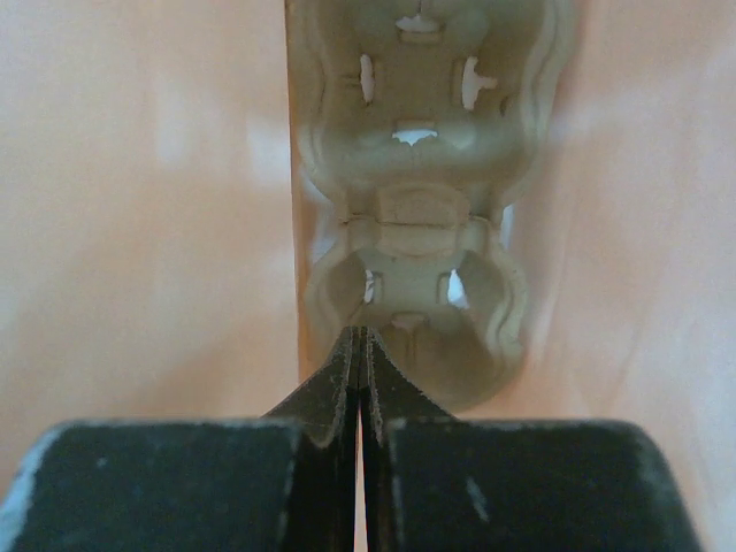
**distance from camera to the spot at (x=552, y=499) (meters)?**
The distance from the camera to the spot at (x=552, y=499) is 0.031 meters.

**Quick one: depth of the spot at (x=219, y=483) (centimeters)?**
In camera coordinates, the spot at (x=219, y=483) has a depth of 3.2 centimeters.

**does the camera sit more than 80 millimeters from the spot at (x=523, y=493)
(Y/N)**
N

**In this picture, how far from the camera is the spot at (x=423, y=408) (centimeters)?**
Relative to the camera, the spot at (x=423, y=408) sits at a depth of 8.4 centimeters.

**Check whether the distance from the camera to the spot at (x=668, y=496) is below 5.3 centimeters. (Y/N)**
Y

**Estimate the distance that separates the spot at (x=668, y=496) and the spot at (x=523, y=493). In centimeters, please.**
The distance of the spot at (x=668, y=496) from the spot at (x=523, y=493) is about 1.0 centimeters.

